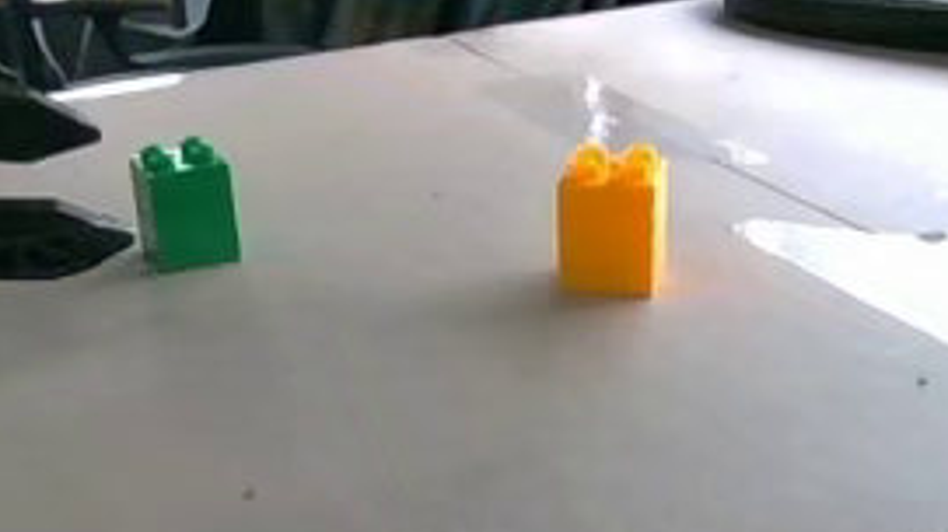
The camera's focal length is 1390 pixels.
Wedging a spacer between the yellow cube at pixel (610, 190) and the green cube at pixel (190, 232), should it be placed just right or left of the green cube at pixel (190, 232) in the image? right
If the camera image were flipped horizontally, on which side of the green cube at pixel (190, 232) would the yellow cube at pixel (610, 190) appear, right or left? left
